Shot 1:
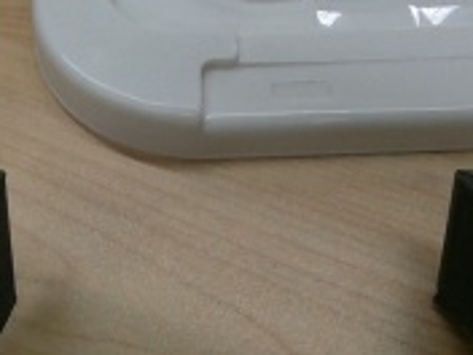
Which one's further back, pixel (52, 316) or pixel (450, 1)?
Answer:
pixel (450, 1)
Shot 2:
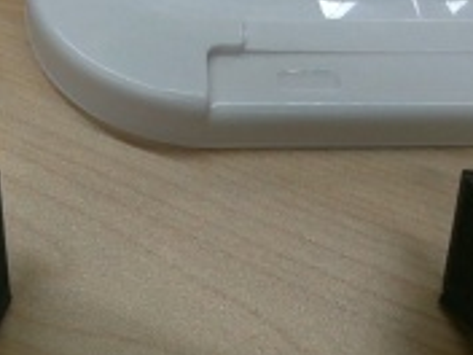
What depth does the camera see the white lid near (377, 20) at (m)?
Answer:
0.122
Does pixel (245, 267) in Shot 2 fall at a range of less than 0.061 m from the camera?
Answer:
no
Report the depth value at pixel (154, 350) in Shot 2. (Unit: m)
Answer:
0.096
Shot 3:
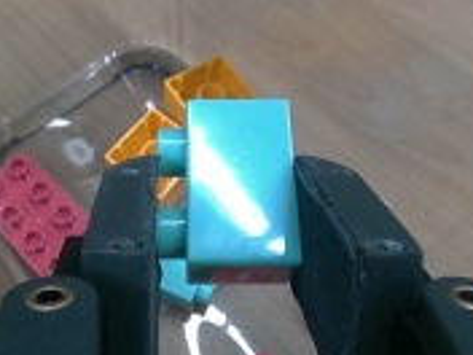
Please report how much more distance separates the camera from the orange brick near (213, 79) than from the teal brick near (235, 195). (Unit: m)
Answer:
0.163
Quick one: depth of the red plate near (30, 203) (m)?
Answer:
0.244
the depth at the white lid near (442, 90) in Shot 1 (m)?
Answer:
0.117
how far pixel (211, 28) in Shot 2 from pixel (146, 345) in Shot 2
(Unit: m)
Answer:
0.061
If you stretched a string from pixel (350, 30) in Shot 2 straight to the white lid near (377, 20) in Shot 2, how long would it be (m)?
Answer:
0.006
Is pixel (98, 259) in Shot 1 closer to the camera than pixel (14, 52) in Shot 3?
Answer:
yes
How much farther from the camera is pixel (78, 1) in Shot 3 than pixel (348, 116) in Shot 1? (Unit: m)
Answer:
0.151
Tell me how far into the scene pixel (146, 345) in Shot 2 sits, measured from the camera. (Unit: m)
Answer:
0.097
